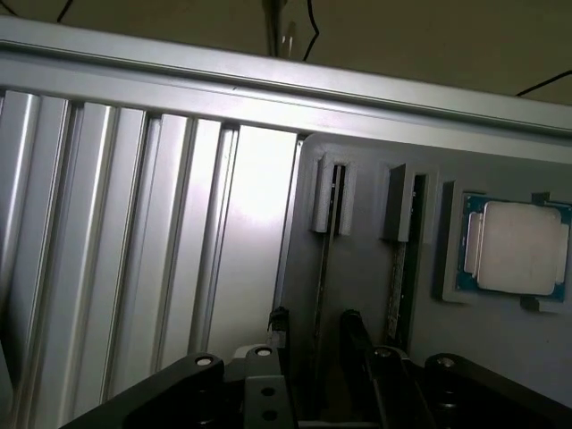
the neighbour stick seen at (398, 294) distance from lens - 0.167 meters
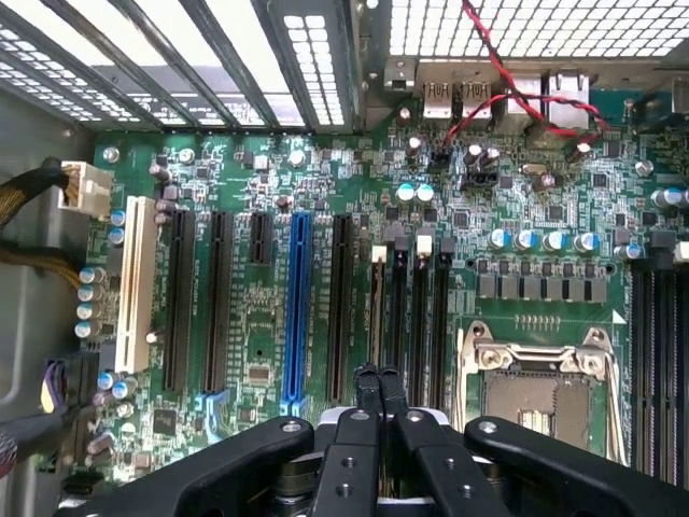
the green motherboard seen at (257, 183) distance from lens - 0.217 meters
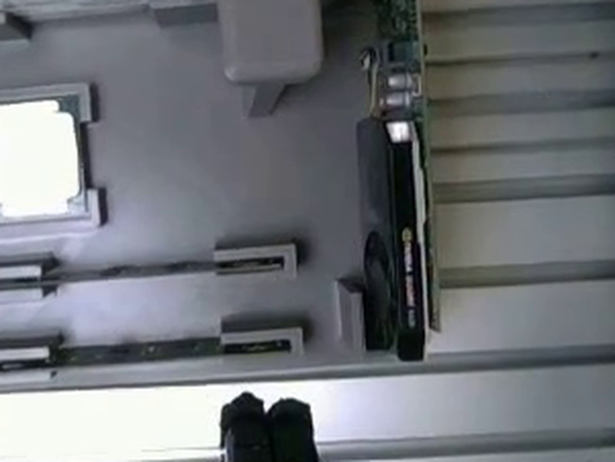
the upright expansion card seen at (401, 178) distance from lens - 0.295 meters
